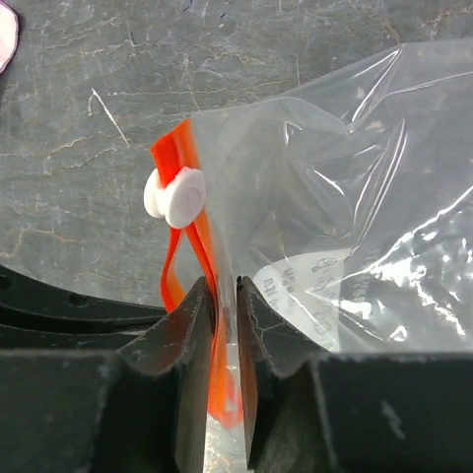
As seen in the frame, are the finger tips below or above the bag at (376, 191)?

below

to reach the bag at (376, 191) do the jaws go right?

yes

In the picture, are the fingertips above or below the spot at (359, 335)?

above

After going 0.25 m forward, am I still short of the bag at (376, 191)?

no

